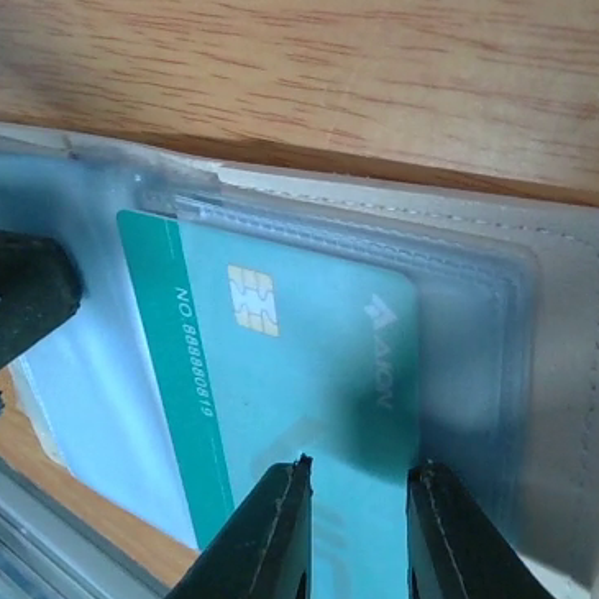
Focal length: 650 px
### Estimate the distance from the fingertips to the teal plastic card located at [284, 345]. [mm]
25 mm

